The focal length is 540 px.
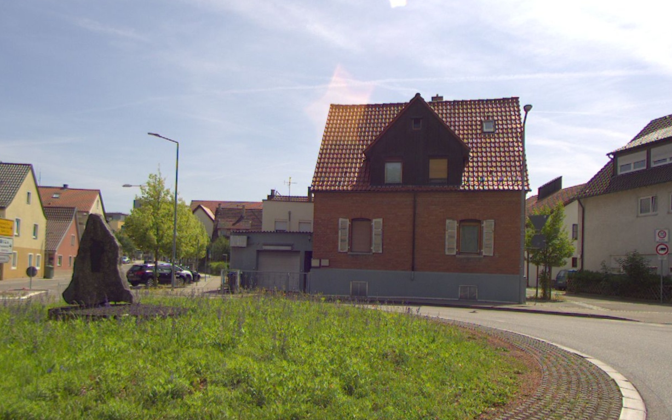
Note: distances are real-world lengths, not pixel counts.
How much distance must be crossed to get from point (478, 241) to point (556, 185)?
3012 cm

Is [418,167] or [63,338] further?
[418,167]

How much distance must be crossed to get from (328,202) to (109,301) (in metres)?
17.2

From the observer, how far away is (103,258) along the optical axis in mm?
8776

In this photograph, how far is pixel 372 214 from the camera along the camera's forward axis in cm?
2496

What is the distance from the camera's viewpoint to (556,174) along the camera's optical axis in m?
51.9

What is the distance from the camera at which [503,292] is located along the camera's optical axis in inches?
927

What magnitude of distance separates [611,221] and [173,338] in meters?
33.7

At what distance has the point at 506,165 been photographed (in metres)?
24.9

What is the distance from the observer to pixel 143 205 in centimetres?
3369

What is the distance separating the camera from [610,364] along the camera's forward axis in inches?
296

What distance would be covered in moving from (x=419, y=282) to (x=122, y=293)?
678 inches

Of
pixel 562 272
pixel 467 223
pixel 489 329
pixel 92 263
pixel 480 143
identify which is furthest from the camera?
pixel 562 272

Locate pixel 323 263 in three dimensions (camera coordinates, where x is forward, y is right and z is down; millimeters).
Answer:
(25106, -606, 2382)

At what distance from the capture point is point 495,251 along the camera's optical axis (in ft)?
78.3

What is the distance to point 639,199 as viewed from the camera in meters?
32.6

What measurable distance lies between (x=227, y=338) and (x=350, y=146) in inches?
837

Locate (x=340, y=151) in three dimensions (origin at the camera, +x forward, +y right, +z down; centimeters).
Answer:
(2702, 16, -276)

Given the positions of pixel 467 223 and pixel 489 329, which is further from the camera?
pixel 467 223

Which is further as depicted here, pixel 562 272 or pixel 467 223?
pixel 562 272

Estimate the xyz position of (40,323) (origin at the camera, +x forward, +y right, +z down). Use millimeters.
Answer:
(7177, -4142, 1521)

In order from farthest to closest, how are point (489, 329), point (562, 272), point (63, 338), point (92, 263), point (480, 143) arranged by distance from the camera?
1. point (562, 272)
2. point (480, 143)
3. point (489, 329)
4. point (92, 263)
5. point (63, 338)

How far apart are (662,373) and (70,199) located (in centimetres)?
6809
